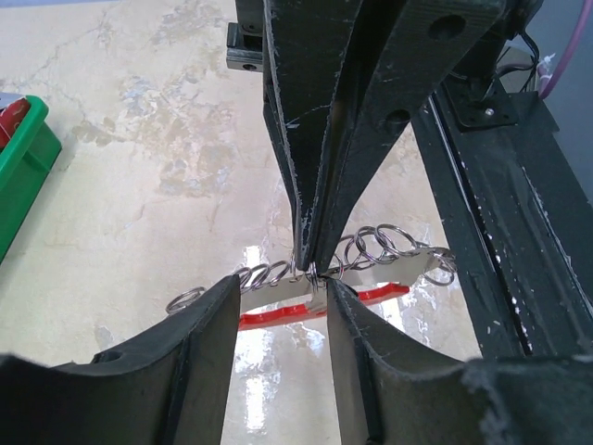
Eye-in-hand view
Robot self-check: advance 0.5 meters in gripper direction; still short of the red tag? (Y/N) N
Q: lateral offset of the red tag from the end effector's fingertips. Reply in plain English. The horizontal offset in the image from the tool tip to the red tag is 0.278 meters left.
